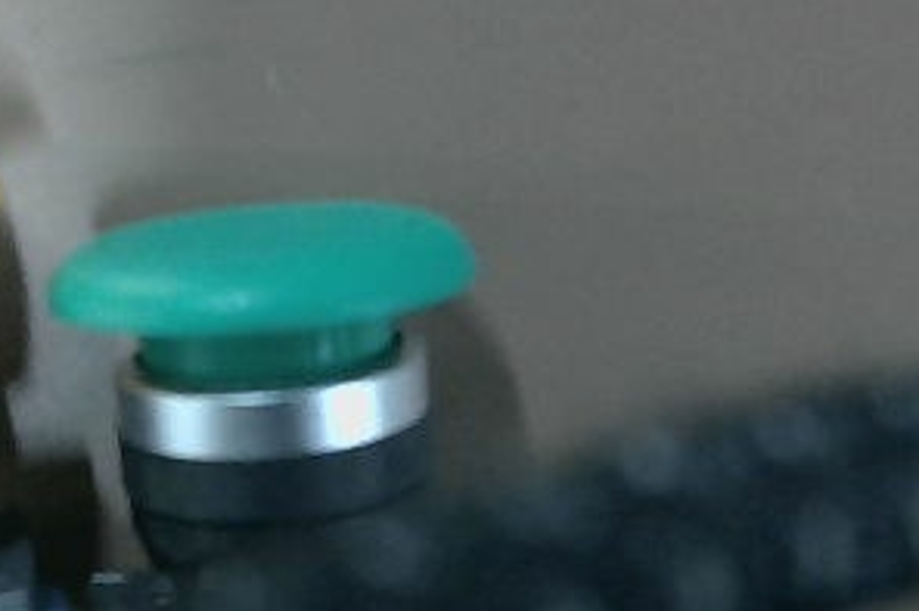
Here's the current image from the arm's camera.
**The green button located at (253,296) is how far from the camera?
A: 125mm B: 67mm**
A: 125mm

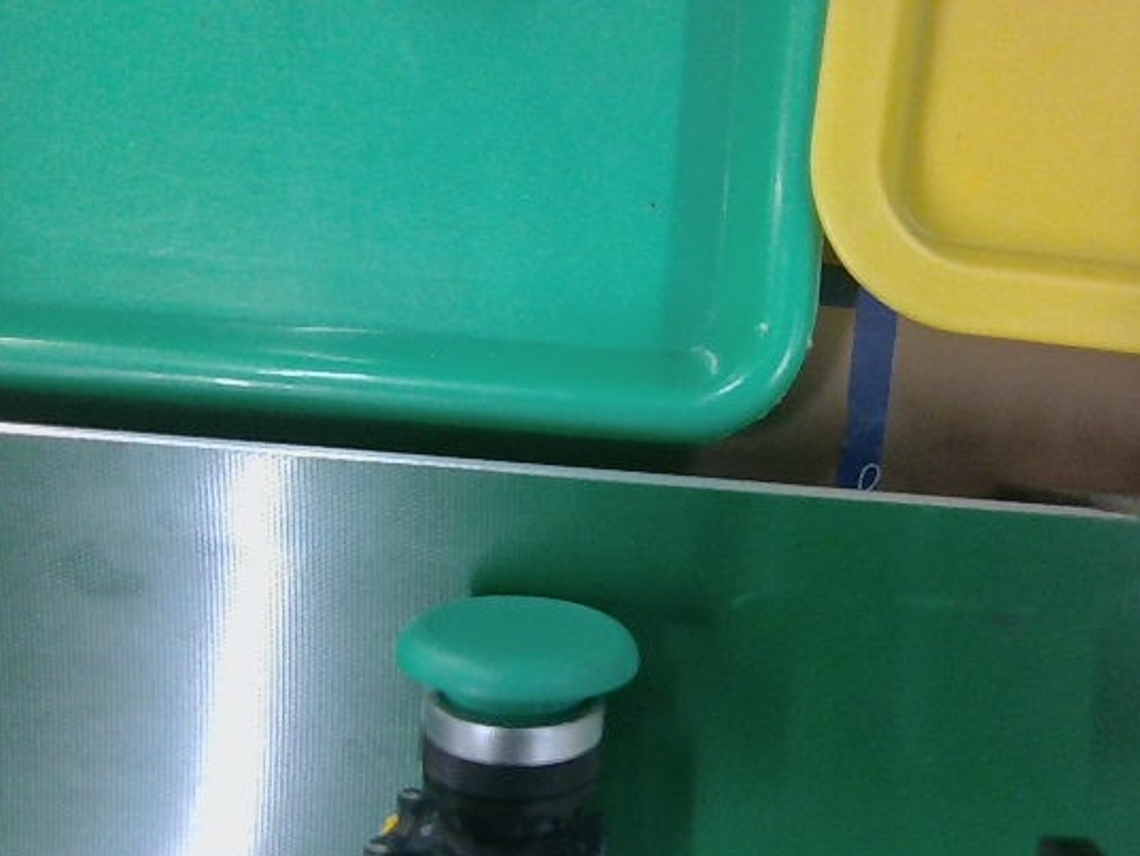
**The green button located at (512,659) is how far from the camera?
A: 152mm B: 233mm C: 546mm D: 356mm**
A: 152mm

